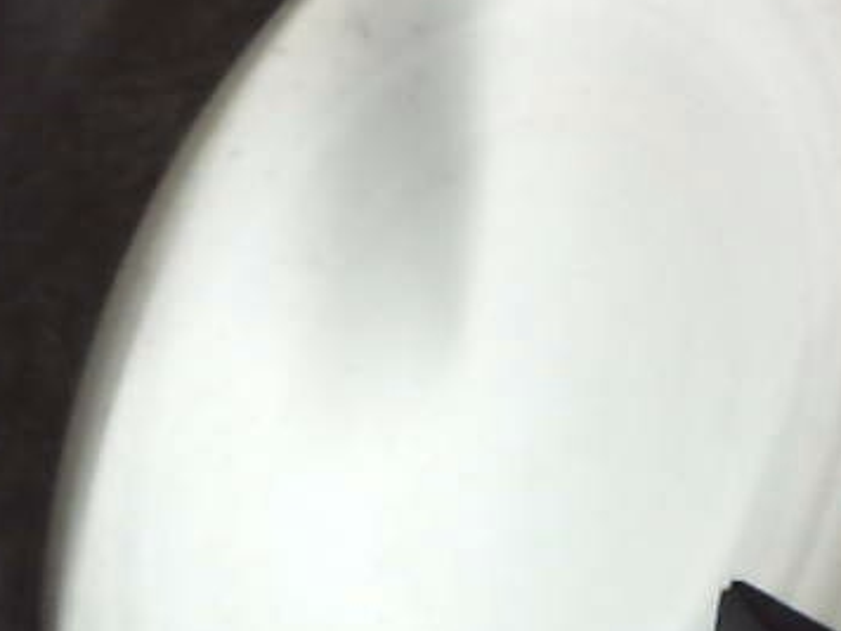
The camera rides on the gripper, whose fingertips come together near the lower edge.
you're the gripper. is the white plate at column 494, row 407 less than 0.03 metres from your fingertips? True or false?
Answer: false
